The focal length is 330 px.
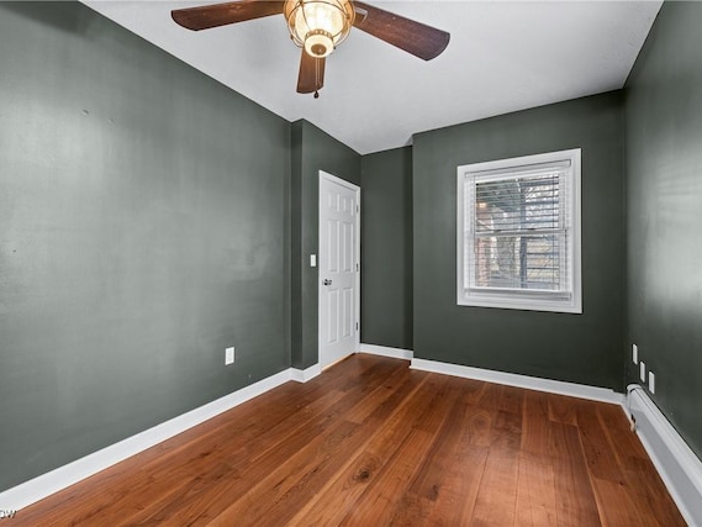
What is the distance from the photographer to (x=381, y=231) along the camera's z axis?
413 centimetres

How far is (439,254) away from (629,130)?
5.73 ft

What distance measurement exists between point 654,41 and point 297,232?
9.10 ft

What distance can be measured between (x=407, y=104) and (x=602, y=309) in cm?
238

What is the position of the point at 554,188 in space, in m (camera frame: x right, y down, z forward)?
(1.81, -0.67, 2.96)

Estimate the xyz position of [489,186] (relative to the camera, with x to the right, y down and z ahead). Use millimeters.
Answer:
(1342, -746, 3230)

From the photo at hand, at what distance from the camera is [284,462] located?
187 centimetres

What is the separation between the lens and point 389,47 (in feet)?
6.95

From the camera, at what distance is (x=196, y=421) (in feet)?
7.55

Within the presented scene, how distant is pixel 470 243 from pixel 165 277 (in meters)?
2.70

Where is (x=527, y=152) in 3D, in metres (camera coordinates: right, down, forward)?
(1.61, -1.01, 3.04)

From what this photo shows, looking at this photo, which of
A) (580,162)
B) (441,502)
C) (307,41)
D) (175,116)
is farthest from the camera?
(580,162)

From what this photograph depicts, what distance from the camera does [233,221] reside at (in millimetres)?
2627

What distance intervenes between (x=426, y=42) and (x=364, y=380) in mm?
2724

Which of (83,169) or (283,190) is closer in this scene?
(83,169)

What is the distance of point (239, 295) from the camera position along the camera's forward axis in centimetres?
268

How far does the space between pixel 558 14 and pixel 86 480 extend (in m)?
3.61

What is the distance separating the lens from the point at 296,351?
3174 millimetres

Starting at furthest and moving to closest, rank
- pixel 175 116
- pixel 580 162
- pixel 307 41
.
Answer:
pixel 580 162 > pixel 175 116 > pixel 307 41

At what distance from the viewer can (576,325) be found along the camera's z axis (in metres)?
2.83

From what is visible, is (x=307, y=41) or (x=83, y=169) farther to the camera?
(x=83, y=169)

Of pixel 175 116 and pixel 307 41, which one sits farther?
pixel 175 116

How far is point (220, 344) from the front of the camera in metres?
2.50
